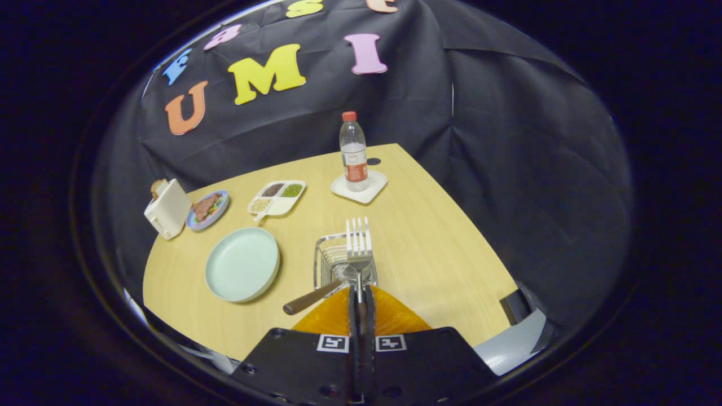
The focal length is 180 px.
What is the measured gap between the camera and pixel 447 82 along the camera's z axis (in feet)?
2.10

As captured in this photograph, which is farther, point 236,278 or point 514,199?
point 514,199

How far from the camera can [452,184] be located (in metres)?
1.01

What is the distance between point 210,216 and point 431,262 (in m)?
0.61

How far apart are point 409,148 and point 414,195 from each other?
573 millimetres

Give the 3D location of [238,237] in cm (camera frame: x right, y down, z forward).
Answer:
(-31.2, 8.3, 36.1)

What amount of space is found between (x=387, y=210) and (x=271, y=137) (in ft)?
2.30

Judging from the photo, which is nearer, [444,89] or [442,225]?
[442,225]

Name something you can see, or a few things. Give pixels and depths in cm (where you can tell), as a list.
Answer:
- wooden desk (440, 254): 31.0 cm
- brown-handled utensil (311, 299)
- square wire cutlery holder (325, 260)
- pale green round plate (241, 264): 31.0 cm
- silver metal fork (359, 248)

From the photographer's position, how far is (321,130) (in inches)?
30.71

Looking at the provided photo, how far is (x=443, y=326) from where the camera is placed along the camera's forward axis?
192mm

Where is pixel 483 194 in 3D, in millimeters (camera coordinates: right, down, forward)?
(606, -76, 796)

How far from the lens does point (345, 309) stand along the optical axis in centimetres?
9.7

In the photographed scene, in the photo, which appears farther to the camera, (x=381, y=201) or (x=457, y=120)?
(x=457, y=120)

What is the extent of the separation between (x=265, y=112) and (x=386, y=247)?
0.83m

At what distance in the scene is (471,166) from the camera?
2.642 feet

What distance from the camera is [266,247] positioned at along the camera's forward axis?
13.50 inches

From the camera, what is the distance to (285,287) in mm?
276
